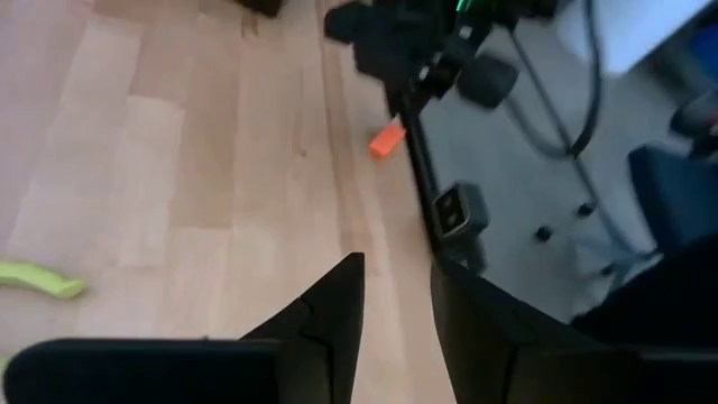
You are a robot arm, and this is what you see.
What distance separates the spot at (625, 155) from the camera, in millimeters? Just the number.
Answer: 2368
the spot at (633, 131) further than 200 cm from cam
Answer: yes
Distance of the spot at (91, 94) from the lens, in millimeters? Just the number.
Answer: 314
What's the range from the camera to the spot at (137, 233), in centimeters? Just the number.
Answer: 27.2
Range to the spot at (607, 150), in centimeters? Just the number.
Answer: 230.8
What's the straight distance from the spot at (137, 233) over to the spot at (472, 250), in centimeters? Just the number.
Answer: 28.1
